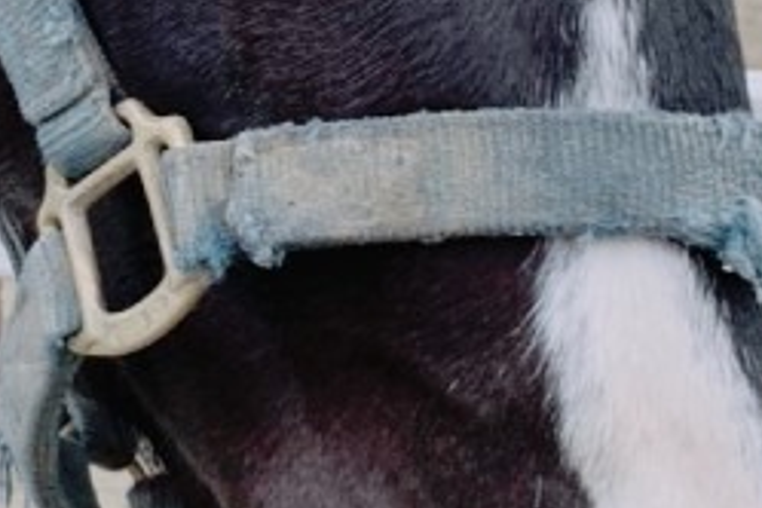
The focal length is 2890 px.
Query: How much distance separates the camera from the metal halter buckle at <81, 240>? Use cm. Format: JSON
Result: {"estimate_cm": 74.4}
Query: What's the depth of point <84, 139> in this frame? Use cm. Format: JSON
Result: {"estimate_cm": 74.8}
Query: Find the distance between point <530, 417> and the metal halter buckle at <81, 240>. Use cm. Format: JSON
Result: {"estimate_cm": 13.3}
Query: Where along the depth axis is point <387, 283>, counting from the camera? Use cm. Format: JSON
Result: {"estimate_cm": 69.5}
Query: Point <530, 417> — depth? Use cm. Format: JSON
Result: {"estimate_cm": 66.5}
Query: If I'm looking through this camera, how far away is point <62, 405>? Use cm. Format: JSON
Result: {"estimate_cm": 76.7}
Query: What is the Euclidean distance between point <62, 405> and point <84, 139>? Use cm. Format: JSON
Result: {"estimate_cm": 7.4}
